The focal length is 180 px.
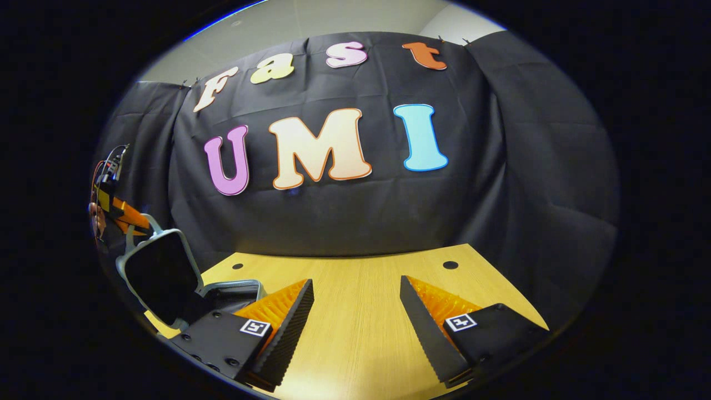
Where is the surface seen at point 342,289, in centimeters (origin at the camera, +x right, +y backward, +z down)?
(-4.0, -49.7, 29.7)

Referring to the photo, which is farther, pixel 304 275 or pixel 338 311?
pixel 304 275

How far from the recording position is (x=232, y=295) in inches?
15.20

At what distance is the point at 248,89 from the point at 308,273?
0.98 meters

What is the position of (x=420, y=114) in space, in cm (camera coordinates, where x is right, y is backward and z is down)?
(25.2, -57.0, -40.4)

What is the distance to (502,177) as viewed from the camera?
1.936 feet

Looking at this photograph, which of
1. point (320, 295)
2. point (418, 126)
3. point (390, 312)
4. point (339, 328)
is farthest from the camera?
point (418, 126)

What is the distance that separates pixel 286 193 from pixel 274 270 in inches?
14.23

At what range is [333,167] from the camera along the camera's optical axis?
620mm

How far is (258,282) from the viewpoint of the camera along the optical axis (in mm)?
426

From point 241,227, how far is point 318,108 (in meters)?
0.67

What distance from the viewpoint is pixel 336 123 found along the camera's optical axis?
604 mm

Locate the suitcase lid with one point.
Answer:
(158, 275)

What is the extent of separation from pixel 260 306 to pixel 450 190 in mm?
687

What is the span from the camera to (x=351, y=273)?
58.9cm

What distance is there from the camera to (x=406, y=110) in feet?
1.88

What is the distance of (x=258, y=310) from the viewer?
0.282ft

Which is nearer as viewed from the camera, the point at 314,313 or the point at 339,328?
the point at 339,328
